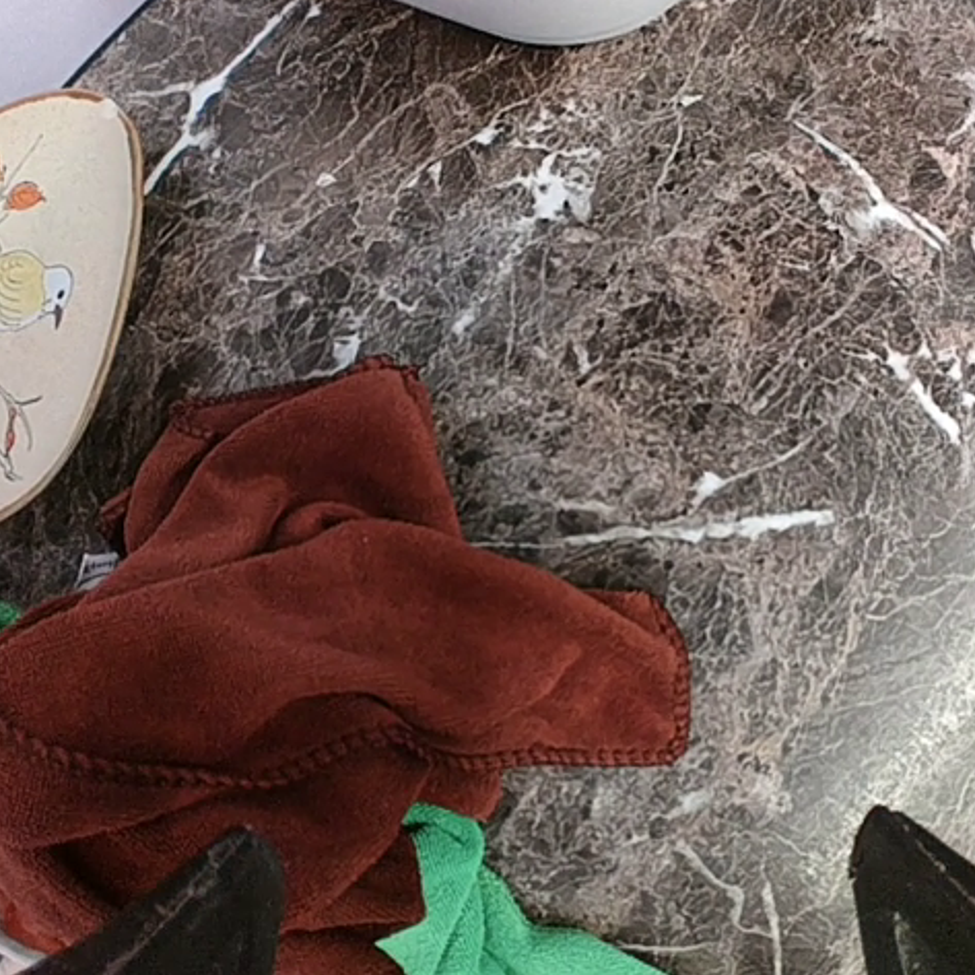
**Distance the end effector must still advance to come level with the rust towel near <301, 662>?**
Roughly 58 millimeters

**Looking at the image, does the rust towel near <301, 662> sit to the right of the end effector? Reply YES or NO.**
NO

